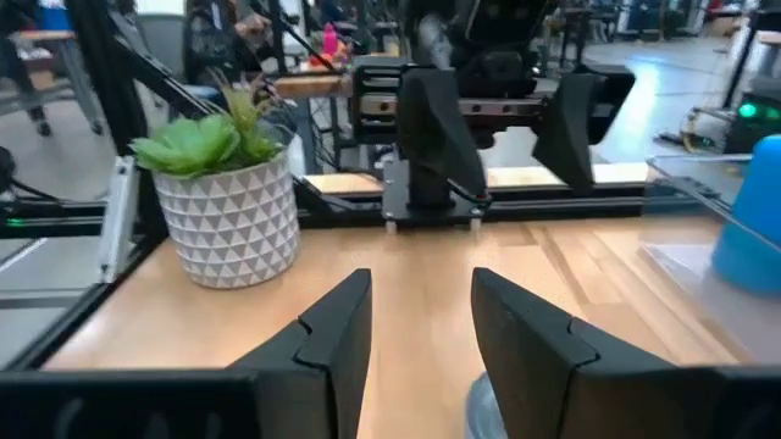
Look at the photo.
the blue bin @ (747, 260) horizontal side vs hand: right
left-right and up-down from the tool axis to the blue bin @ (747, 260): right 26.2 centimetres, down 8.0 centimetres
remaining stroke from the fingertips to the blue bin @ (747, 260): 17.2 centimetres
